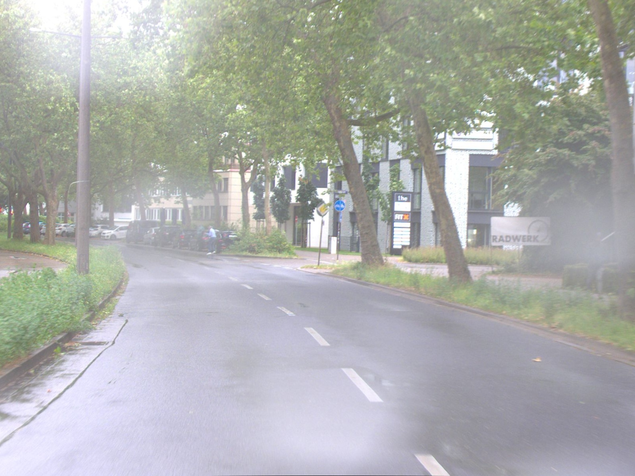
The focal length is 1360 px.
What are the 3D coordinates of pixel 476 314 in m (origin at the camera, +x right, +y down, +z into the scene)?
(2.98, 1.42, 25.47)

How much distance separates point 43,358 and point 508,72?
1787 centimetres

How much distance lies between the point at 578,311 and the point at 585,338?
5061 mm

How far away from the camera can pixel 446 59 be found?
1196 inches

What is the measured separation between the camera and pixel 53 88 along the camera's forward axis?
2792 inches

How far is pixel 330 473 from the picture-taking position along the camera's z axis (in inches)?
343

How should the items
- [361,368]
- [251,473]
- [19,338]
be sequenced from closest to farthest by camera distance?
1. [251,473]
2. [19,338]
3. [361,368]

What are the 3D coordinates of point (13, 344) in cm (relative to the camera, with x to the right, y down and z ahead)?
(-299, 105, 1340)

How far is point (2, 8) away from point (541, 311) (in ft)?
179

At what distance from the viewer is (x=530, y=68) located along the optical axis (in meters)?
35.1

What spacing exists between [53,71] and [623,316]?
2237 inches

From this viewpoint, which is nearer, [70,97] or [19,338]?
[19,338]

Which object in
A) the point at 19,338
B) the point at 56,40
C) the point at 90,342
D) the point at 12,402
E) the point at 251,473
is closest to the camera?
the point at 251,473

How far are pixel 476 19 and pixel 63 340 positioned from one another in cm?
1641

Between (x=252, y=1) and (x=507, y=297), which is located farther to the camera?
(x=252, y=1)

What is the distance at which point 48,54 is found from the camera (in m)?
75.3

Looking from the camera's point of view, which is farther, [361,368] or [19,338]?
[361,368]

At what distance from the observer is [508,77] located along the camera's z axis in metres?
30.9

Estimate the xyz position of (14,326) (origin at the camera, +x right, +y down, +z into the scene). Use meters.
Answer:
(-3.02, 0.87, 13.53)

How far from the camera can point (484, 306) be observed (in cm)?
2704

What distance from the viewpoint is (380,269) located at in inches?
1855

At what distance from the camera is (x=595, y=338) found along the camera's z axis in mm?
19581

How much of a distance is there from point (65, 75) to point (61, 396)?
200 feet
